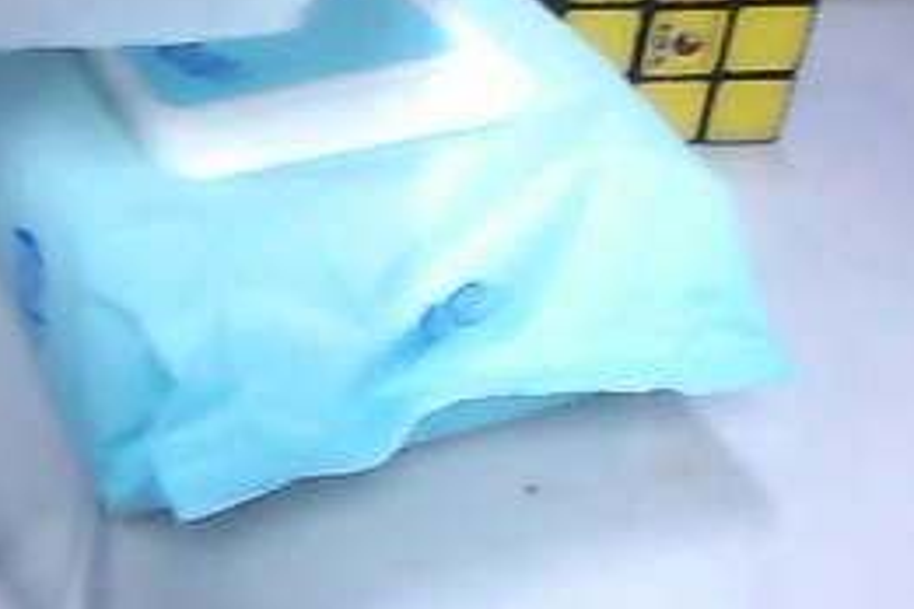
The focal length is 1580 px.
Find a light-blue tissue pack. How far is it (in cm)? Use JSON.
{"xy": [267, 330], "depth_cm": 24.5}
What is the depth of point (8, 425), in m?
0.280
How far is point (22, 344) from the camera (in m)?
0.295
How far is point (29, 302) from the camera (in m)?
0.261
